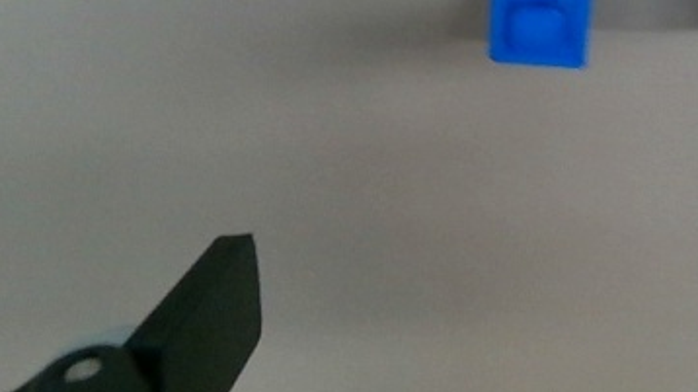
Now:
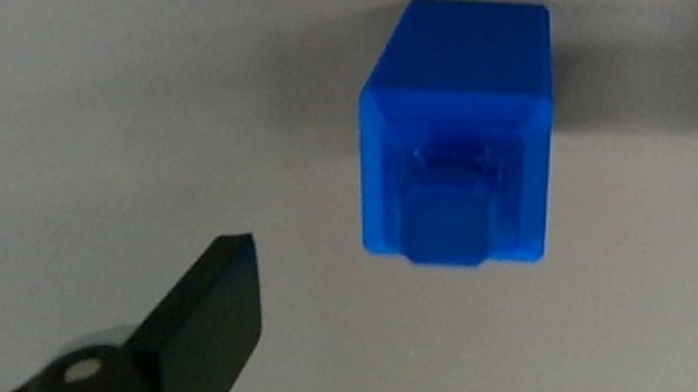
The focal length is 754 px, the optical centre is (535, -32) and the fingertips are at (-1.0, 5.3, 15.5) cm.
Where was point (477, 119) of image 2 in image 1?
out of view
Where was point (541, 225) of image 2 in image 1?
[584, 44]
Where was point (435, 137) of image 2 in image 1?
out of view
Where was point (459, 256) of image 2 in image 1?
[542, 49]
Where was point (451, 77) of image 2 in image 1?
out of view
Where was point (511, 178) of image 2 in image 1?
[569, 17]
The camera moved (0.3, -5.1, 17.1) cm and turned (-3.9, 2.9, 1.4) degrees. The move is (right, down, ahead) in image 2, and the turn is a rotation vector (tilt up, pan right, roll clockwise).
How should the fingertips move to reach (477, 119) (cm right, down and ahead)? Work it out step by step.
Match in image 1: out of view, so can't triangulate
Depth by eye ≈ 17.7 cm
Right of the camera = (x - centre x) × depth / focal length = (477 - 535) × 17.7 / 754 = -1.4 cm
Down from the camera = (y - centre y) × depth / focal length = (119 - (-32)) × 17.7 / 754 = 3.5 cm
Offset = (right, down, depth) - fingertips = (-1.4, 3.5, 17.7) - (-1.0, 5.3, 15.5) = (-0.4, -1.8, 2.2) cm
Would the fingertips close on that exact spot? no
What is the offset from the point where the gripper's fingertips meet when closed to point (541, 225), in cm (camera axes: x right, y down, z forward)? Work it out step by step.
Match in image 1: (584, 44)
Lens distortion: small
With the camera's turn undone = (584, 44) rotated by (3.9, -2.9, -1.4) degrees = (547, -8)
Disparity in y = -8 - 225 = -233 px
Pixels from centre = -8 - (-32) = 24 px
Depth = (focal length × move down - pixels from centre × move ahead) / disparity = (754 × (-5.1) - 24 × 17.1) / (-233) = (-3845.4 - 410.4) / (-233) = -4255.8 / (-233) = 18.3 cm
Right of the camera = (x - centre x) × depth / focal length = (541 - 535) × 18.3 / 754 = 0.1 cm
Down from the camera = (y - centre y) × depth / focal length = (225 - (-32)) × 18.3 / 754 = 6.2 cm
Offset = (right, down, depth) - fingertips = (0.1, 6.2, 18.3) - (-1.0, 5.3, 15.5) = (1.1, 0.9, 2.8) cm
Would the fingertips close on that exact spot? no
